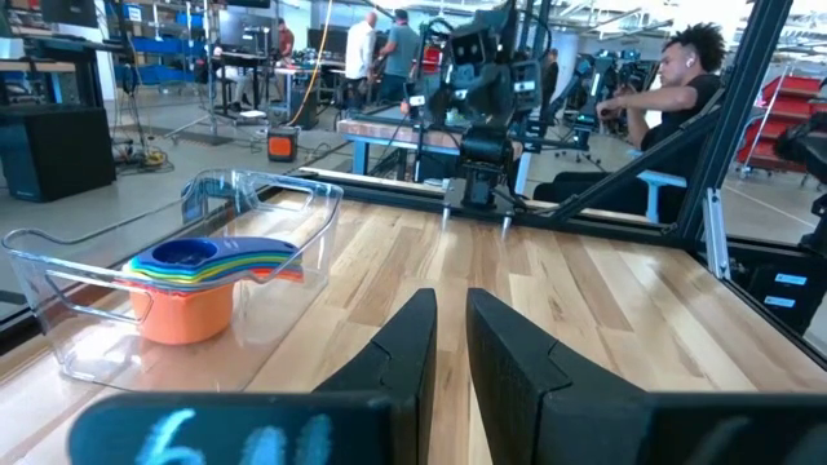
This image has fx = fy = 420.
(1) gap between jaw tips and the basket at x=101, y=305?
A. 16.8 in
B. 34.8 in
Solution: A
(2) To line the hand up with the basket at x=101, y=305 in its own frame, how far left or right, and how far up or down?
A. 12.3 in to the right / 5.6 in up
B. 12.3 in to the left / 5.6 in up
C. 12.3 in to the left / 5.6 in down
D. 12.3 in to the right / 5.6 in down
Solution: C
